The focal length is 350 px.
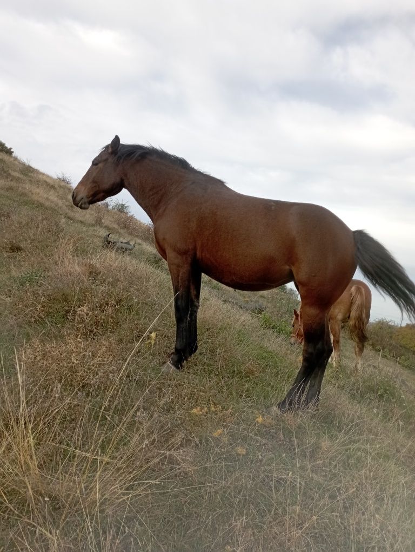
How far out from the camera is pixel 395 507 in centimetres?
240

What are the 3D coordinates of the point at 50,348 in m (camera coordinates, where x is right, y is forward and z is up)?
(-1.41, 3.16, -0.65)

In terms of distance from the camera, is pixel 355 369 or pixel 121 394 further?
pixel 355 369

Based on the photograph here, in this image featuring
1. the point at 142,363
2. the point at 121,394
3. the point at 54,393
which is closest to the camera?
the point at 54,393

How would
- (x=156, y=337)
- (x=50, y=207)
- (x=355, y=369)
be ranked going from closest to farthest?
(x=156, y=337)
(x=355, y=369)
(x=50, y=207)

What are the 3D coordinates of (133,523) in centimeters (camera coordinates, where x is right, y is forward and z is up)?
(-42, 200, -140)

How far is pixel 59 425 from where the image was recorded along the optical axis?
255 cm

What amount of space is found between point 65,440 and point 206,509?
1061 mm

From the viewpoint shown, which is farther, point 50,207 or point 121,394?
point 50,207

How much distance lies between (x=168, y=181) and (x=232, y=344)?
2257 millimetres

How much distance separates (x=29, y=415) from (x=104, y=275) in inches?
118

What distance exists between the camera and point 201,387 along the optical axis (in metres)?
3.53

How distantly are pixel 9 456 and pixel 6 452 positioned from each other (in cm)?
4

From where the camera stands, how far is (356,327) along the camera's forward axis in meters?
8.70

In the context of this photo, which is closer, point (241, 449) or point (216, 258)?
point (241, 449)

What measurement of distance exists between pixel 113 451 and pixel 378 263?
2.83 m

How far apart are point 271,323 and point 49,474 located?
7812mm

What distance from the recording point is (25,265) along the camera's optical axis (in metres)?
6.10

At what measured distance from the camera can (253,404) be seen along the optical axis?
363 centimetres

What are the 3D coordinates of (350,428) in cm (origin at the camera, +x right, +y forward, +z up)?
(144, 355, -153)

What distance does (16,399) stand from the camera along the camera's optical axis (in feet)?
8.61

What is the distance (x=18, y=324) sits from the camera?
13.8ft

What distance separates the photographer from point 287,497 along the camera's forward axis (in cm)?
233
